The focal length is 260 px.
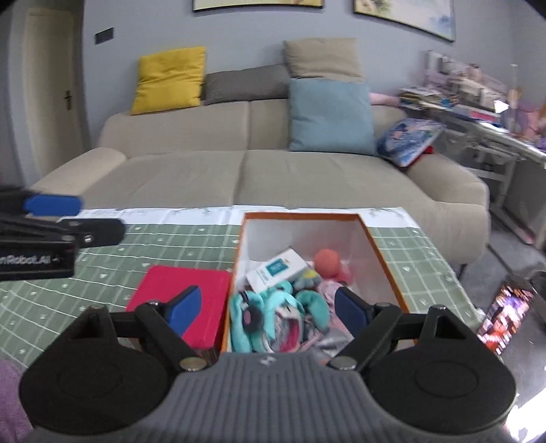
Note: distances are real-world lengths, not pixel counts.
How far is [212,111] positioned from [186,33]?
592 millimetres

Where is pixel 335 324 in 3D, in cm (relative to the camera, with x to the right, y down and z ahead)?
(10.0, 14.4, 36.3)

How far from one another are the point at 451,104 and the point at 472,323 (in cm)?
144.4

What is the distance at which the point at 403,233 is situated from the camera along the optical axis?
594 mm

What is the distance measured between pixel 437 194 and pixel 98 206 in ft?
4.08

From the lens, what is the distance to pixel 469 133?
942mm

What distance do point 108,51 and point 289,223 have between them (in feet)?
5.82

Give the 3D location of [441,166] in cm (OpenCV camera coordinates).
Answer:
(73.2, -27.0, 88.7)

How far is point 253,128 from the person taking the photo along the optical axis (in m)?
1.26

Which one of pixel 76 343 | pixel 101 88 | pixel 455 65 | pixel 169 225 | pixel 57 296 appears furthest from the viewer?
pixel 101 88

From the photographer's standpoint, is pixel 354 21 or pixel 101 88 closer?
pixel 354 21

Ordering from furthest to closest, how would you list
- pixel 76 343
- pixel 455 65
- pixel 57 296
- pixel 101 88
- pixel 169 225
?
pixel 101 88
pixel 455 65
pixel 169 225
pixel 57 296
pixel 76 343

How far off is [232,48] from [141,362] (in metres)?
1.60

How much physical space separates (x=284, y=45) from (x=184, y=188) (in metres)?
1.05

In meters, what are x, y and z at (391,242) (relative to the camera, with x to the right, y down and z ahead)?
(0.291, 0.029, 0.566)

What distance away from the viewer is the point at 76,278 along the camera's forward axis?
44.4 cm

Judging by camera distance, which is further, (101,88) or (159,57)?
(101,88)

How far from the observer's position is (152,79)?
1188mm

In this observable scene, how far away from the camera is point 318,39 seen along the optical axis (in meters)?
1.13

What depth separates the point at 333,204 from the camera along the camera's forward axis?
0.74 meters

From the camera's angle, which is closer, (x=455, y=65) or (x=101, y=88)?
(x=455, y=65)

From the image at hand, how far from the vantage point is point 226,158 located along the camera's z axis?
3.606ft

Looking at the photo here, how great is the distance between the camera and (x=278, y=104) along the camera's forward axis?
4.041ft
